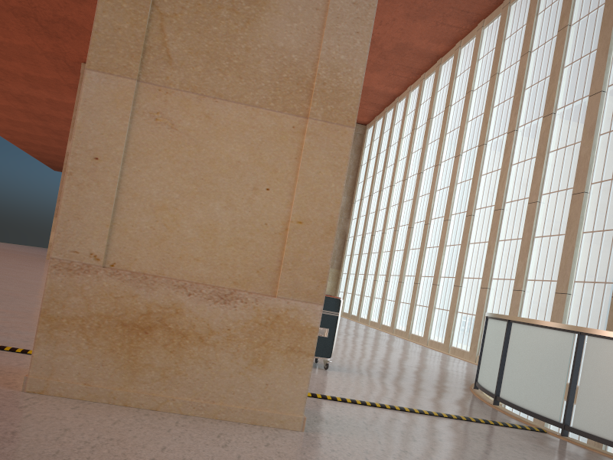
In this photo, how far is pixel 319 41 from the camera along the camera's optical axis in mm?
7901

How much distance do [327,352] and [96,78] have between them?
26.5 feet

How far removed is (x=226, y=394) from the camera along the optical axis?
24.6 feet

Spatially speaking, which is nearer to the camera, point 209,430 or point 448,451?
point 209,430

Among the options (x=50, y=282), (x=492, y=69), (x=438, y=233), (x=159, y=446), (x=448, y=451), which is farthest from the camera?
(x=438, y=233)

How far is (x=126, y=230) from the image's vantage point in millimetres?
7464

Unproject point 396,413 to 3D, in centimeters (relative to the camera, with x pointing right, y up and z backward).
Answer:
(135, -274, -993)

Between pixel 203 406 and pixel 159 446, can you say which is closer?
pixel 159 446

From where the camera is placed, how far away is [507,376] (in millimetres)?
12470

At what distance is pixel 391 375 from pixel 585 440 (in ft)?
29.1

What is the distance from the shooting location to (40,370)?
7.22 meters

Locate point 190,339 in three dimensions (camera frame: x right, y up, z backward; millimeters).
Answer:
(-1289, -1213, -7465)

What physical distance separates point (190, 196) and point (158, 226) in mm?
495

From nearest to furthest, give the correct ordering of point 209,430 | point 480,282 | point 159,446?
1. point 159,446
2. point 209,430
3. point 480,282

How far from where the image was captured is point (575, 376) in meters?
10.5

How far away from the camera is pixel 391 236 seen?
4744 cm

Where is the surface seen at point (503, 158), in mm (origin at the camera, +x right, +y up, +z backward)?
(8803, 3194, -30305)

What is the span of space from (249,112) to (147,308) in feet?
8.08

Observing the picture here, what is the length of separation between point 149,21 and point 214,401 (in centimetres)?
425

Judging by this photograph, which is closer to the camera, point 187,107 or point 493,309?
point 187,107

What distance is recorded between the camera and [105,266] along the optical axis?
7.41 metres

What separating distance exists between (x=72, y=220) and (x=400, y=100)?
4695cm

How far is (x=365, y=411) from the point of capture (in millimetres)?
9651
